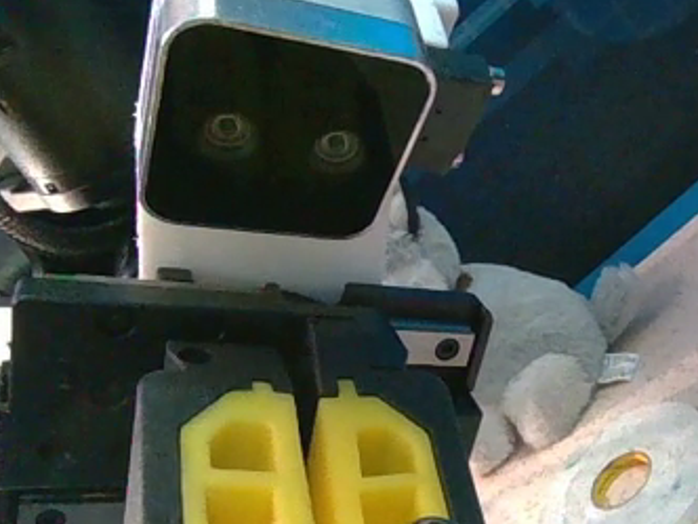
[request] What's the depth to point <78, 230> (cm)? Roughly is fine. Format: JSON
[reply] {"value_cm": 24}
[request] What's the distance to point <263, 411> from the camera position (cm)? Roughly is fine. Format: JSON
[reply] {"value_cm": 14}
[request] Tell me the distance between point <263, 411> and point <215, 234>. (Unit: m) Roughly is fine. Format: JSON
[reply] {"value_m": 0.04}
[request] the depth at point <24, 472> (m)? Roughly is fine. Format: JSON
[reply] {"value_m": 0.17}
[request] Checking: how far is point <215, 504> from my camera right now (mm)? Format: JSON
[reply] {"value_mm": 128}
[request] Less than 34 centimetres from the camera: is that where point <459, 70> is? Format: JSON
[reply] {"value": true}
